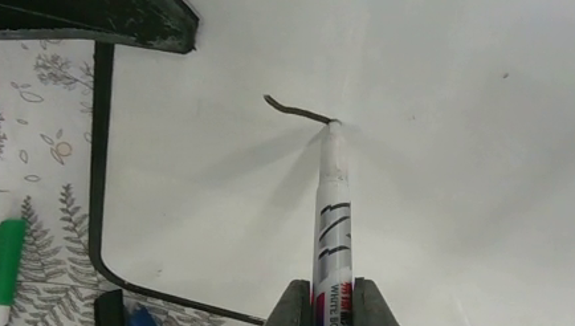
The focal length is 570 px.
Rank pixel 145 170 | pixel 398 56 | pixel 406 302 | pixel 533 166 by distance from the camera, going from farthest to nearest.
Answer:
pixel 406 302
pixel 145 170
pixel 533 166
pixel 398 56

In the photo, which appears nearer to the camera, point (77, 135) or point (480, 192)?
point (480, 192)

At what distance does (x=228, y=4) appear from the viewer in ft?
0.536

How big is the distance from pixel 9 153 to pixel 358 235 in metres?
0.190

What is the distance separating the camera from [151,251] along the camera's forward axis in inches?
10.10

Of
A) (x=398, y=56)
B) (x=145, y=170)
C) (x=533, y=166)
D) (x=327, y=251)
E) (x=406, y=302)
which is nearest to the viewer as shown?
(x=327, y=251)

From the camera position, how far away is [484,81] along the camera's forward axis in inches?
6.55

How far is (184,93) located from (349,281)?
8.7 cm

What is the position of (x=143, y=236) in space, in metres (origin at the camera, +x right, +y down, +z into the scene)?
(-0.061, 0.032, 0.249)

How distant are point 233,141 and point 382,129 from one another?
0.051m

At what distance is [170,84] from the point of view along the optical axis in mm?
187

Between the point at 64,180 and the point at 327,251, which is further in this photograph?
the point at 64,180

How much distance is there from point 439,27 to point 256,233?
0.384ft

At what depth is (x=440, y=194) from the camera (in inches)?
8.01

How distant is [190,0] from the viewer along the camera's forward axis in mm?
164

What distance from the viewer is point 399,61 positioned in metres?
0.167

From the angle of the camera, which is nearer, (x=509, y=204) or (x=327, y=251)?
(x=327, y=251)

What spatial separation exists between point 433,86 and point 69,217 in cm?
21.1

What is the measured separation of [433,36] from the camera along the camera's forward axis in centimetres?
15.9

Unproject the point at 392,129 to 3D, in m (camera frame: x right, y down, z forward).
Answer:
(0.034, -0.011, 0.185)

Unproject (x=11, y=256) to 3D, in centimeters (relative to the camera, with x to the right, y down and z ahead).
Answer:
(-13.4, 4.6, 28.6)

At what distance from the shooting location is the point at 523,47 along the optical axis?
156mm

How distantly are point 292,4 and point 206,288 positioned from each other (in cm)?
15.8
